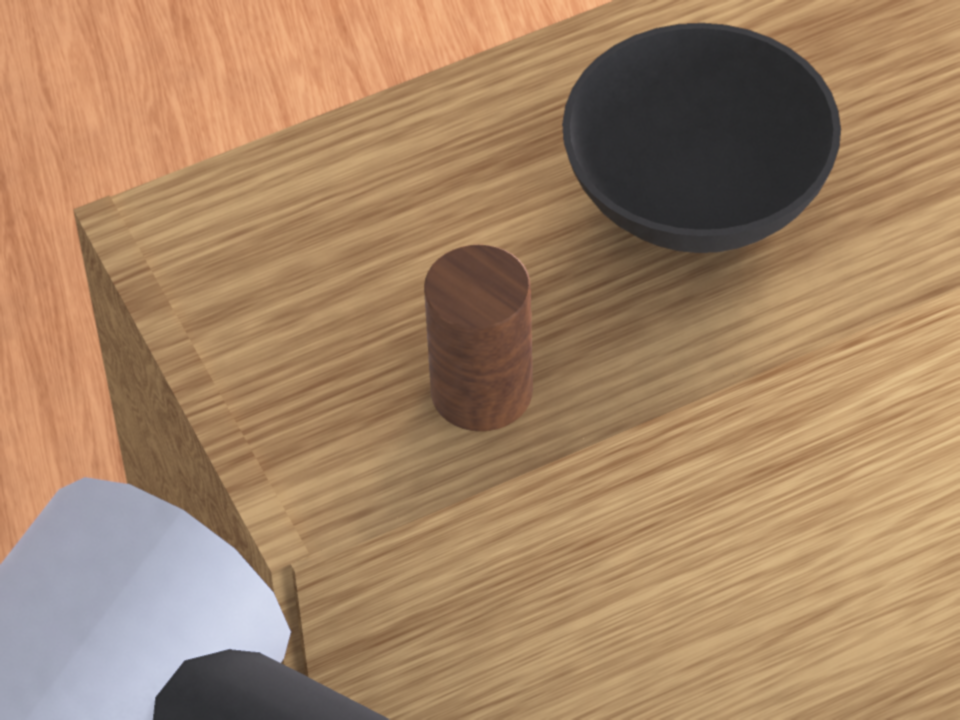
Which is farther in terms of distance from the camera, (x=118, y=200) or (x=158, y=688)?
(x=118, y=200)

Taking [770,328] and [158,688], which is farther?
[770,328]

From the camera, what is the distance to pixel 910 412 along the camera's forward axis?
4.410 feet

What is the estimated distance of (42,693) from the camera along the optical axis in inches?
41.23

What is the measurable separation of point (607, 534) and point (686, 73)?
0.609 feet

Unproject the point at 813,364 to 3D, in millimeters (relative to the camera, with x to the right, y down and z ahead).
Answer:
(127, 2, 1282)

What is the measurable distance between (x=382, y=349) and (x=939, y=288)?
21.5 cm

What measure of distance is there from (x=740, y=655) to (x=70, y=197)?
4.990ft

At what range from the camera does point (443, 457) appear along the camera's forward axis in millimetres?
1250

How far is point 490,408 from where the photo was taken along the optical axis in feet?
4.08

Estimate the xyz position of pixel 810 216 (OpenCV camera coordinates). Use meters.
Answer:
(0.129, -0.056, 1.313)

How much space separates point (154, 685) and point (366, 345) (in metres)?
0.25

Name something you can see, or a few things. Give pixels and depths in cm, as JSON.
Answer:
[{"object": "bowl", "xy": [701, 135], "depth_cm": 133.3}]

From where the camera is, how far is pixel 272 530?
123.2 centimetres

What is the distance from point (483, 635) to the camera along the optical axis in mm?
1319

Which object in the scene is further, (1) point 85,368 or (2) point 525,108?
(1) point 85,368

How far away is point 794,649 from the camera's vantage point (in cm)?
145.2

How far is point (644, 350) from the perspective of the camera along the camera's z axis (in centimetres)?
127.6
